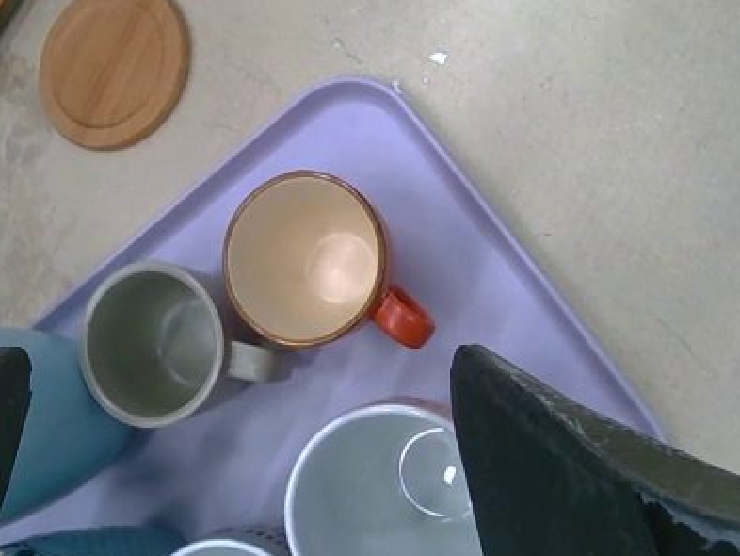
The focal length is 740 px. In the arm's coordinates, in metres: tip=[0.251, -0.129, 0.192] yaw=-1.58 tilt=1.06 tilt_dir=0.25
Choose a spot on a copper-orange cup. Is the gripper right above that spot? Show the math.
Copper-orange cup: pixel (304, 245)
Where the gripper would land: (428, 365)
Offset right in the picture ≈ -0.046 m
Offset up in the picture ≈ 0.051 m
Picture right, in the arm's axes = (cos(yaw), sin(yaw)) = (cos(-1.58), sin(-1.58)) = (-0.009, -1.000)
Picture up, in the arm's axes = (-sin(yaw), cos(yaw)) = (1.000, -0.009)
Move = offset right × picture right + offset up × picture up = -0.046 × (-0.009, -1.000) + 0.051 × (1.000, -0.009) = (0.051, 0.046) m
Goal = tip + move = (0.251, -0.129) + (0.051, 0.046) = (0.302, -0.083) m
Distance to move = √(0.051² + 0.046²) = 0.069 m
Lined up (within 0.02 m)? 0.069 ≥ 0.02, so no
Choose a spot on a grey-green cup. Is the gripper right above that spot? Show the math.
Grey-green cup: pixel (162, 359)
Where the gripper would land: (428, 365)
Offset right in the picture ≈ -0.121 m
Offset up in the picture ≈ 0.004 m
Picture right, in the arm's axes = (cos(yaw), sin(yaw)) = (cos(-1.58), sin(-1.58)) = (-0.009, -1.000)
Picture up, in the arm's axes = (-sin(yaw), cos(yaw)) = (1.000, -0.009)
Move = offset right × picture right + offset up × picture up = -0.121 × (-0.009, -1.000) + 0.004 × (1.000, -0.009) = (0.005, 0.121) m
Goal = tip + move = (0.251, -0.129) + (0.005, 0.121) = (0.256, -0.008) m
Distance to move = √(0.005² + 0.121²) = 0.121 m
Lined up (within 0.02 m)? 0.121 ≥ 0.02, so no
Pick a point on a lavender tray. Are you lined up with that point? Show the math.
Lavender tray: pixel (200, 475)
Where the gripper would land: (428, 365)
Offset right in the picture ≈ -0.108 m
Offset up in the picture ≈ -0.049 m
Picture right, in the arm's axes = (cos(yaw), sin(yaw)) = (cos(-1.58), sin(-1.58)) = (-0.009, -1.000)
Picture up, in the arm's axes = (-sin(yaw), cos(yaw)) = (1.000, -0.009)
Move = offset right × picture right + offset up × picture up = -0.108 × (-0.009, -1.000) + (-0.049) × (1.000, -0.009) = (-0.048, 0.108) m
Goal = tip + move = (0.251, -0.129) + (-0.048, 0.108) = (0.203, -0.021) m
Distance to move = √((-0.048)² + 0.108²) = 0.118 m
Lined up (within 0.02 m)? 0.118 ≥ 0.02, so no
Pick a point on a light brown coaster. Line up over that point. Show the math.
Light brown coaster: pixel (115, 48)
Where the gripper would land: (428, 365)
Offset right in the picture ≈ -0.154 m
Offset up in the picture ≈ 0.163 m
Picture right, in the arm's axes = (cos(yaw), sin(yaw)) = (cos(-1.58), sin(-1.58)) = (-0.009, -1.000)
Picture up, in the arm's axes = (-sin(yaw), cos(yaw)) = (1.000, -0.009)
Move = offset right × picture right + offset up × picture up = -0.154 × (-0.009, -1.000) + 0.163 × (1.000, -0.009) = (0.164, 0.153) m
Goal = tip + move = (0.251, -0.129) + (0.164, 0.153) = (0.415, 0.024) m
Distance to move = √(0.164² + 0.153²) = 0.224 m
Lined up to begin with (within 0.02 m)? 0.224 ≥ 0.02, so no
